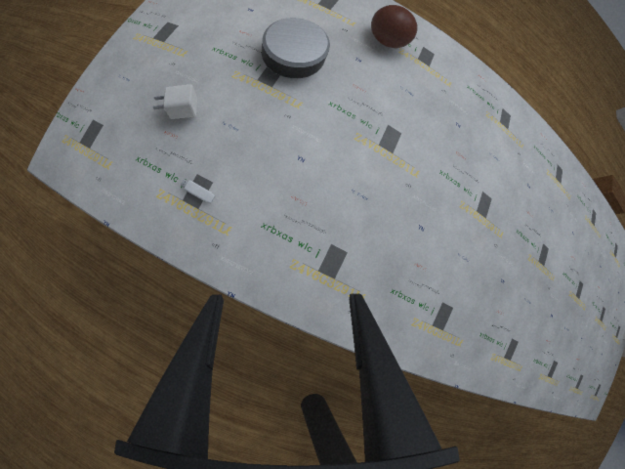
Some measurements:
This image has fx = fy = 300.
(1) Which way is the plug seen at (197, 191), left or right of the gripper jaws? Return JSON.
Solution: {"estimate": "left"}
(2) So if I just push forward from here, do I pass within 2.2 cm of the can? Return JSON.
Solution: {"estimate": false}
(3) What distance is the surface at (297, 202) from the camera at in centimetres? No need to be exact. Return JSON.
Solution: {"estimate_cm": 34}
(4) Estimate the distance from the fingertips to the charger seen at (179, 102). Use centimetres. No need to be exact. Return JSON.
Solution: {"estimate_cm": 26}
